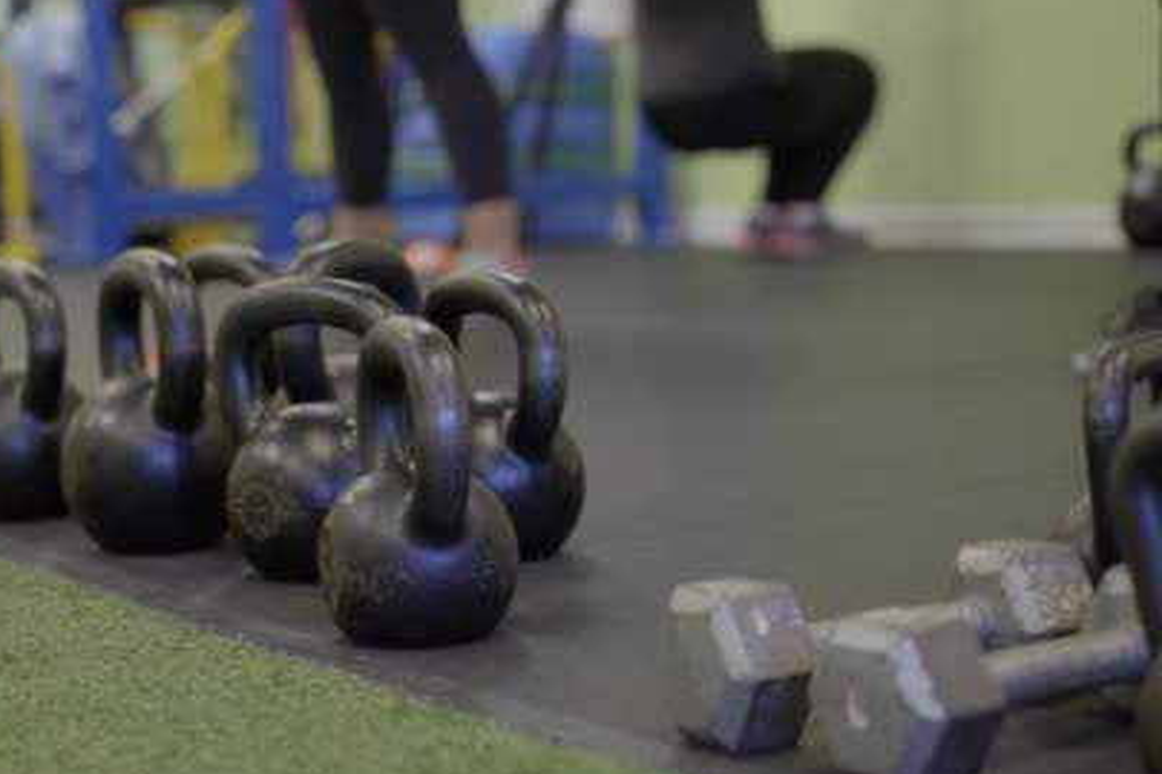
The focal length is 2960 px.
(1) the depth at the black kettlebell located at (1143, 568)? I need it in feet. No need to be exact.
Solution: 7 feet
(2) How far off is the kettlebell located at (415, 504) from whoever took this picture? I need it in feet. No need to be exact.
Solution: 8 feet
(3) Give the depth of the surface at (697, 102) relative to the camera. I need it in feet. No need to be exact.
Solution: 14 feet
